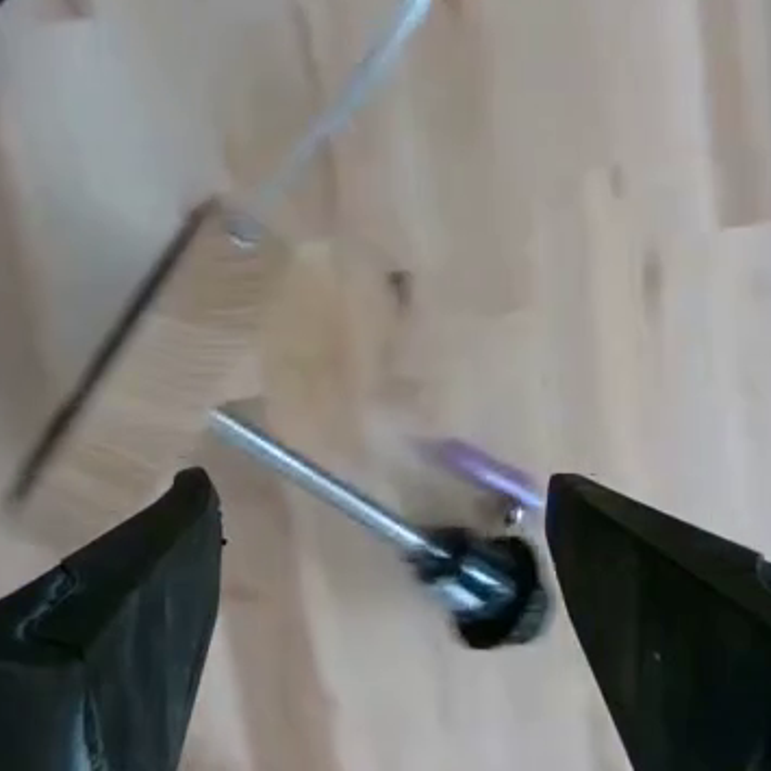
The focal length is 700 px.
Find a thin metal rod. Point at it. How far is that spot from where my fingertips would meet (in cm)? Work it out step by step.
Where the fingertips would meet: at (396, 502), depth ≈ 10.9 cm
Thin metal rod: at (237, 433), depth ≈ 33.5 cm
Ahead = object depth - fingertip depth = 33.5 - 10.9 = 22.6 cm
Right of the fingertips ≈ -5.4 cm
Down from the fingertips ≈ 0.6 cm
Distance = √(ahead² + right² + down²) = √(22.6² + (-5.4)² + 0.6²) = 23.2 cm
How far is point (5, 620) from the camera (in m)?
0.062
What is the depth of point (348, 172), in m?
0.316
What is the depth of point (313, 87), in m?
0.310
